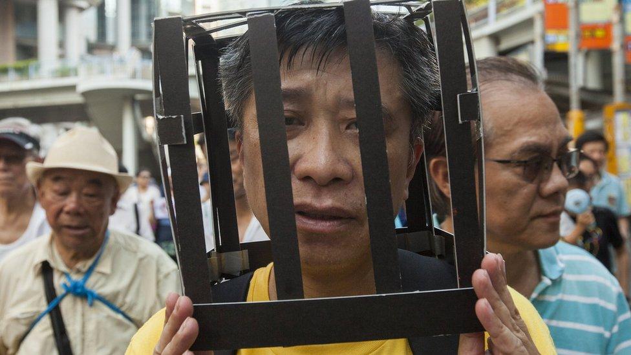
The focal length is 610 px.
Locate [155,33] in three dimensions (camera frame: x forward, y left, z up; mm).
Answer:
(1229, 321, 289)

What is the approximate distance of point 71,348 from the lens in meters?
2.98

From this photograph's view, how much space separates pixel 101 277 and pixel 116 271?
8 cm

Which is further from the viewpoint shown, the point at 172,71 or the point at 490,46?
the point at 490,46

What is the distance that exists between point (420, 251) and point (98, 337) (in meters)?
1.98

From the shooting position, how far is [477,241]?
1.23 meters

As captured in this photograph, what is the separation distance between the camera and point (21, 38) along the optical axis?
4178 cm

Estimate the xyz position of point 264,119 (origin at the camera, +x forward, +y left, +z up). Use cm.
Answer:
(121, 10, 11)

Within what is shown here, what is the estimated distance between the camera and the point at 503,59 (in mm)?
2279

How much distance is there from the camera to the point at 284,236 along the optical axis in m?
1.20

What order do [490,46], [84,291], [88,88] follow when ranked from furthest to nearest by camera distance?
[88,88], [490,46], [84,291]

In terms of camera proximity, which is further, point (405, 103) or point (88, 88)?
point (88, 88)

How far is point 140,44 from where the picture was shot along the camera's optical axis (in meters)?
53.0

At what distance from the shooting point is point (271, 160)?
1.20m

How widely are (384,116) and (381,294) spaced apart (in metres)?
0.39

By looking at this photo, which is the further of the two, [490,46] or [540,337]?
[490,46]

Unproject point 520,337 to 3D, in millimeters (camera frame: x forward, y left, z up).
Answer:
(1204, -403, -314)

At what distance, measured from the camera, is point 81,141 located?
10.8 feet

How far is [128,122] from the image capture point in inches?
1057

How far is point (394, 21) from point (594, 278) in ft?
4.49

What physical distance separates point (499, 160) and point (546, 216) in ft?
0.83

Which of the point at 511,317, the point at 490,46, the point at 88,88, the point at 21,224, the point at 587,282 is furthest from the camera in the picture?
the point at 88,88

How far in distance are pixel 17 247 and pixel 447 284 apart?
3371 mm
